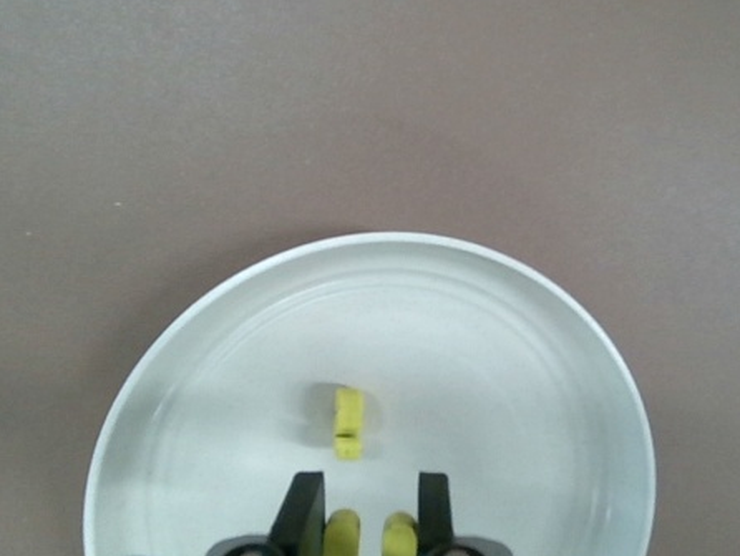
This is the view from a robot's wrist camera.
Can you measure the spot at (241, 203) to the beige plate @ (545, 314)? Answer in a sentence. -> It comes to 11.5 cm.
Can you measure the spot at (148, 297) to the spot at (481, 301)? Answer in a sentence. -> It comes to 11.8 cm.
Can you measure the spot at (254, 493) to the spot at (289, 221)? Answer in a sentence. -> It comes to 10.0 cm.
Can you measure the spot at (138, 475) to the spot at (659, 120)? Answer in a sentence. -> It comes to 23.2 cm.
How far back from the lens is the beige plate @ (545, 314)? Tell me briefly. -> Roughly 22.8 cm from the viewpoint.
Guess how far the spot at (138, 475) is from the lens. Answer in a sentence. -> It's roughly 22.3 cm from the lens.
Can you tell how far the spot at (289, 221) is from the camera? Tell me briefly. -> Roughly 23.2 cm from the viewpoint.
